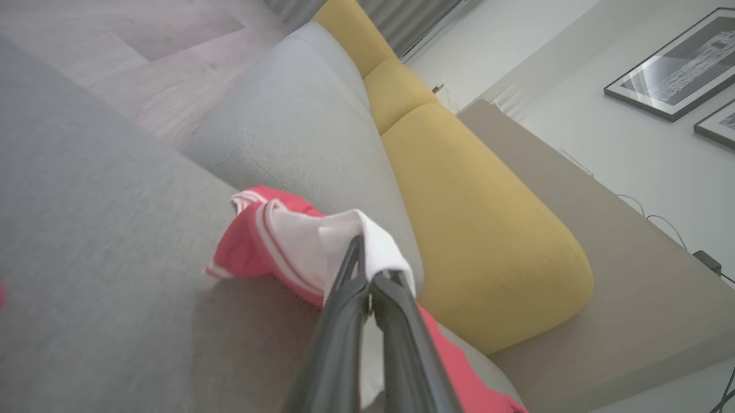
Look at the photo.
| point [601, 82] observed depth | 1482 mm. |
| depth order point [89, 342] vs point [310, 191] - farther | Point [310, 191]. |
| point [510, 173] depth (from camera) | 874 mm. |
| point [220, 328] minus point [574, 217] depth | -740 mm. |
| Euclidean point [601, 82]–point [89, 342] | 2121 mm. |
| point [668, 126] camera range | 1114 mm. |
